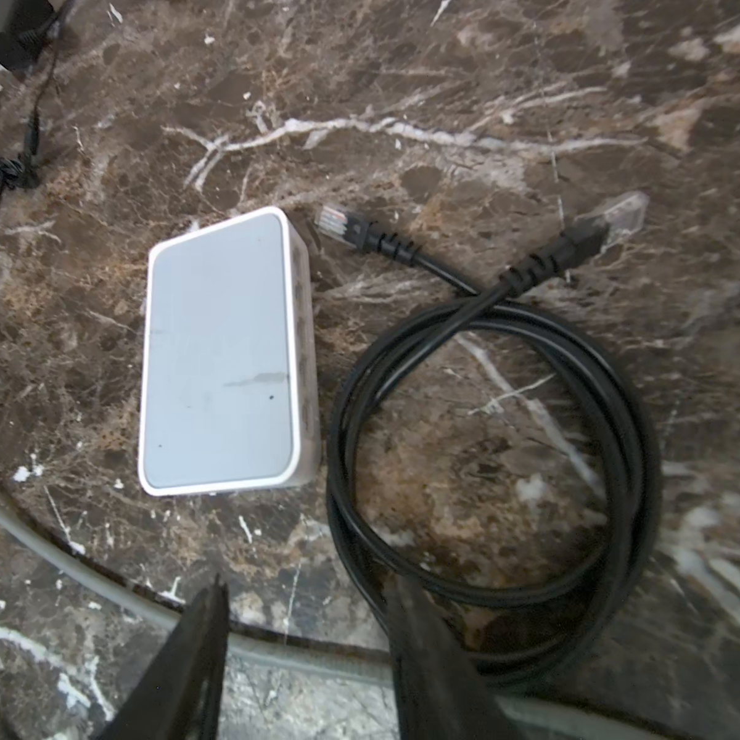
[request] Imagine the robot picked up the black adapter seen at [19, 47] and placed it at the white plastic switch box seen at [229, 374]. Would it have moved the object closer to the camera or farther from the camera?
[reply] closer
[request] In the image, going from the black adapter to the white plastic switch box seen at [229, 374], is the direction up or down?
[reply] down
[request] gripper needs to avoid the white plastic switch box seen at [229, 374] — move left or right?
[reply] right
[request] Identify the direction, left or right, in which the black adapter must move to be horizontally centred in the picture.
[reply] right
